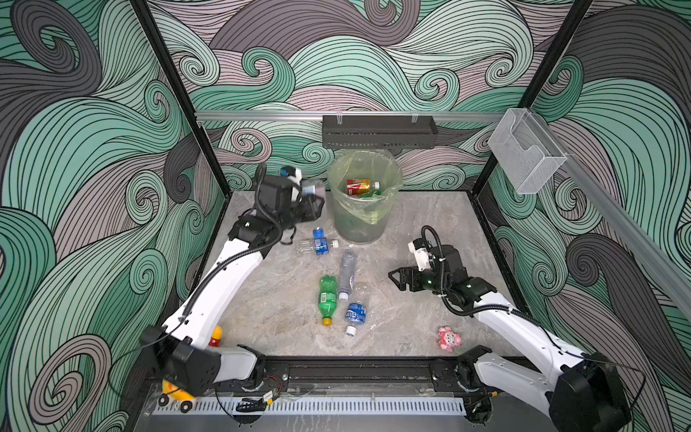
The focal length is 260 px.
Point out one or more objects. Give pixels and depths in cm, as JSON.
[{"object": "tall clear bottle white cap", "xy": [350, 261], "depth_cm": 98.3}]
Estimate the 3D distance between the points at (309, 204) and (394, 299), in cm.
49.2
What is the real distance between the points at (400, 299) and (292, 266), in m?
0.409
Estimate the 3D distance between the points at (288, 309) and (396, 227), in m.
0.537
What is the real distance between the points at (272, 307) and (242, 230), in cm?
47.8
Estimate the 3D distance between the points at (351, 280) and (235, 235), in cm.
50.1
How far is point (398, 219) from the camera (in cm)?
113.2
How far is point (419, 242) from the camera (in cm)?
75.0
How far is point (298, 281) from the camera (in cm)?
94.8
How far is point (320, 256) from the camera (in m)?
1.007
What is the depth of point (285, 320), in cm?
85.7
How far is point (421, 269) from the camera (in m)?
0.734
